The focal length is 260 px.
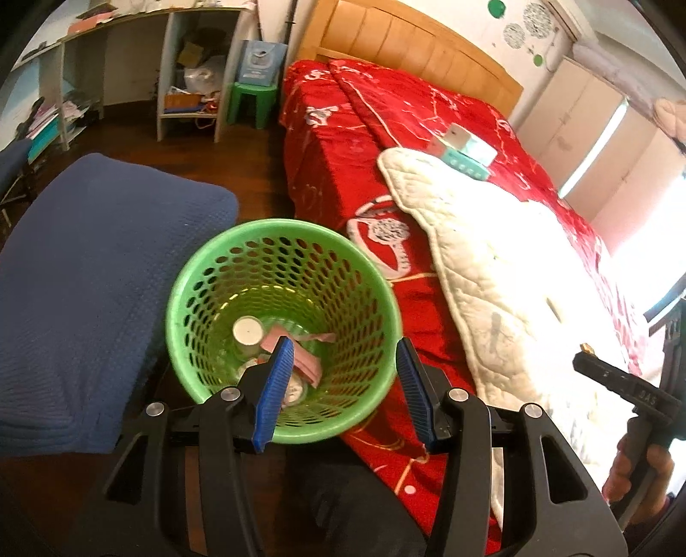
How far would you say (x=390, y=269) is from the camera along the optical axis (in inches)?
14.49

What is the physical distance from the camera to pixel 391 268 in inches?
14.52

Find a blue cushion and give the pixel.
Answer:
(86, 279)

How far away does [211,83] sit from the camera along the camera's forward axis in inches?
37.65

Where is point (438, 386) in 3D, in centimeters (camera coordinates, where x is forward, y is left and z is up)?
(8.2, -3.2, -3.8)

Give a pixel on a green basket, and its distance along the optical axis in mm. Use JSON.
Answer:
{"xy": [283, 240], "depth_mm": 357}

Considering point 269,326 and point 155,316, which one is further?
point 269,326

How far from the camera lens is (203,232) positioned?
1.031 feet

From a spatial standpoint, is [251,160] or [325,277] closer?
[325,277]

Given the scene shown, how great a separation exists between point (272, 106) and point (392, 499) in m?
1.73

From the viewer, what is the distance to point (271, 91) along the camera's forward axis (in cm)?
119.6

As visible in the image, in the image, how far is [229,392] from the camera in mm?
74

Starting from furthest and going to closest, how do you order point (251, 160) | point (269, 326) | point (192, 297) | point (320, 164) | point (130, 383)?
point (251, 160) → point (320, 164) → point (269, 326) → point (192, 297) → point (130, 383)

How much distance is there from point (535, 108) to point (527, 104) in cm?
8.6

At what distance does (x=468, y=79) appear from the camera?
1374 mm

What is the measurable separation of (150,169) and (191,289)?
0.26 metres

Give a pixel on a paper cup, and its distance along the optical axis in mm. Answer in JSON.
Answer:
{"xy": [248, 331], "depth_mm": 409}

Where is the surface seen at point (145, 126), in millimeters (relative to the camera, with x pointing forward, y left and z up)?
(1069, 1224, 921)

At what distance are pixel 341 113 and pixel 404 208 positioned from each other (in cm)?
50.1

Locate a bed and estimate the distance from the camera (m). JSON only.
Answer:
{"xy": [343, 142], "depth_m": 0.584}

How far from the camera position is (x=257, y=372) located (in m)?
0.09
